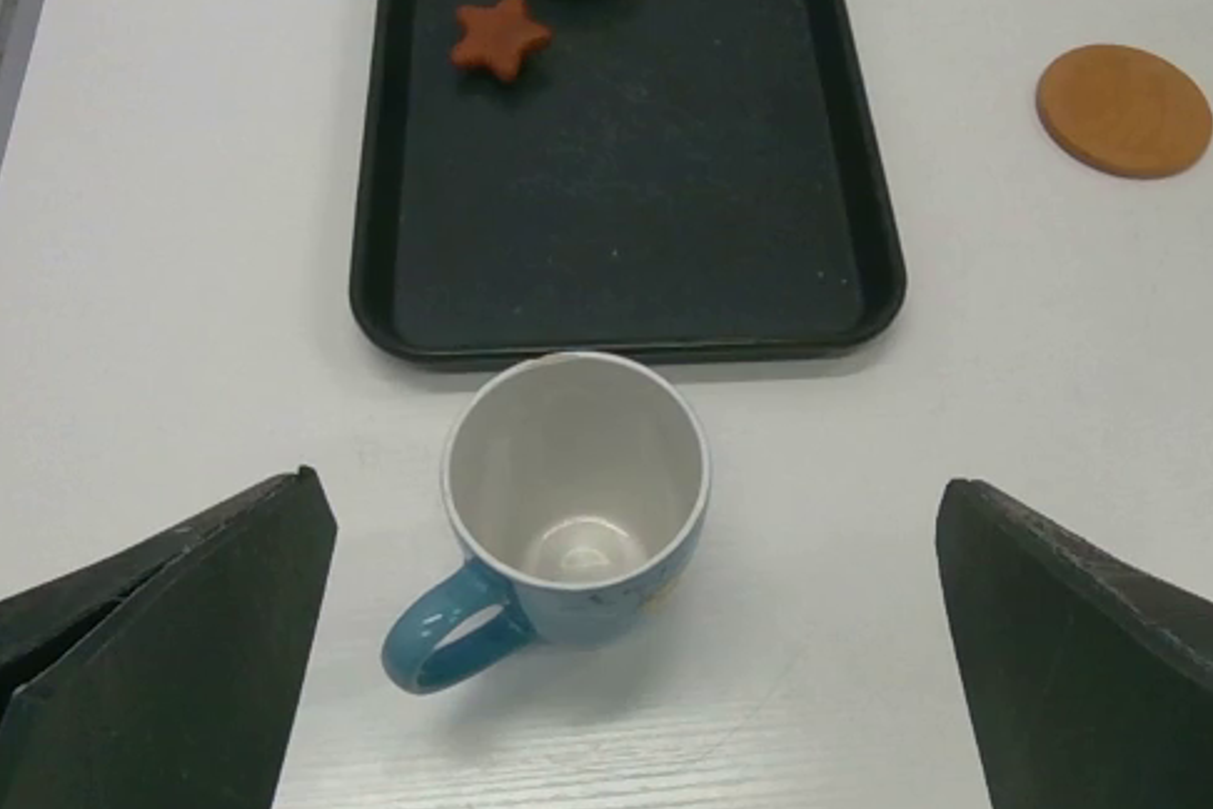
**Which direction, right or left, would a robot push the black tray at pixel <630, 203> to get it to the round cookie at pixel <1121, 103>?**
Right.

**Horizontally in the photo, is the path from the blue cup to the round cookie to the right or to the left?**
Right.

**Does the round cookie span more than 7.2 centimetres in width?**
Yes.

